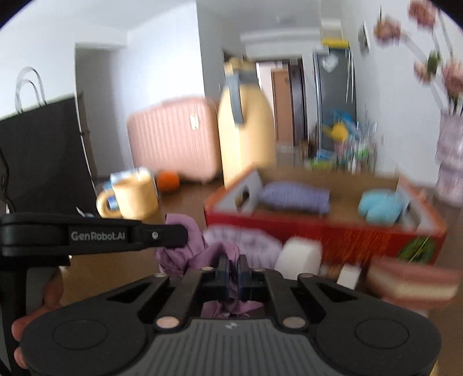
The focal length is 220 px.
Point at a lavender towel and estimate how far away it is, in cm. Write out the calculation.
Pixel: (278, 195)
Edges: (259, 192), (329, 200)
Apparent span = sqrt((329 - 259)^2 + (200 - 192)^2) = 70 px
Real span: about 14.0 cm
Depth = focal length * real span / apparent span = 220 * 14.0 / 70 = 44.0 cm
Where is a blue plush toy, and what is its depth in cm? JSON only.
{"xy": [381, 206], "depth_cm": 31.9}
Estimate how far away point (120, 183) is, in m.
0.464
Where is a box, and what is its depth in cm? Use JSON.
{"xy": [349, 240], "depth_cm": 22.3}
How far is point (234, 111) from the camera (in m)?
0.422
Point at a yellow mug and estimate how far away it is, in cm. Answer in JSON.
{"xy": [135, 195], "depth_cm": 42.9}
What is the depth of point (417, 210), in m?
0.254
